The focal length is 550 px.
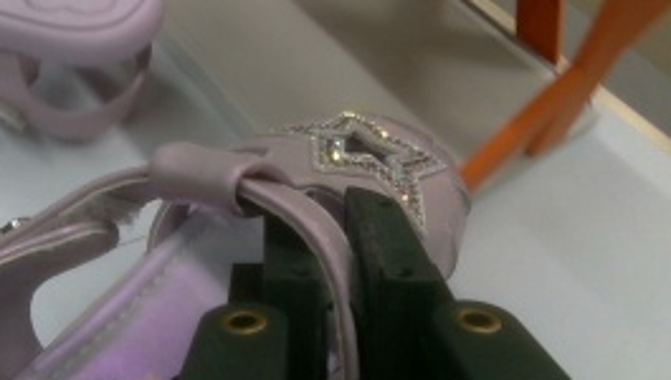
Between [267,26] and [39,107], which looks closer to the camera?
[39,107]

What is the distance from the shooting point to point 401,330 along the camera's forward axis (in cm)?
7.8

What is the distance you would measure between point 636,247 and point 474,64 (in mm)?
148

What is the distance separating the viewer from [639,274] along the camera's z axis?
1.005 feet

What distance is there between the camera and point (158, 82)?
0.862ft

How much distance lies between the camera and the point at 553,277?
0.917ft

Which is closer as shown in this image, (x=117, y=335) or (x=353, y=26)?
(x=117, y=335)

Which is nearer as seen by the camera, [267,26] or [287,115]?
[287,115]

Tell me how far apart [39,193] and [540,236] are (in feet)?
0.786

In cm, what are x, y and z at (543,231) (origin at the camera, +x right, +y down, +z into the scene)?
(10.7, 2.2, 29.8)

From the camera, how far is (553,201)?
0.320m

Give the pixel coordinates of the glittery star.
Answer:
[368,160]

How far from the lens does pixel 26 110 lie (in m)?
0.193

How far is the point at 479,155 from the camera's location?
0.242 m

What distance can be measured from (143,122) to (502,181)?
0.194 meters

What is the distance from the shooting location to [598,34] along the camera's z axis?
0.216m

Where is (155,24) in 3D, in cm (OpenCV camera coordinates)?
(-6.3, -5.8, 18.8)

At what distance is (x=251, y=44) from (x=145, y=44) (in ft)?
0.376
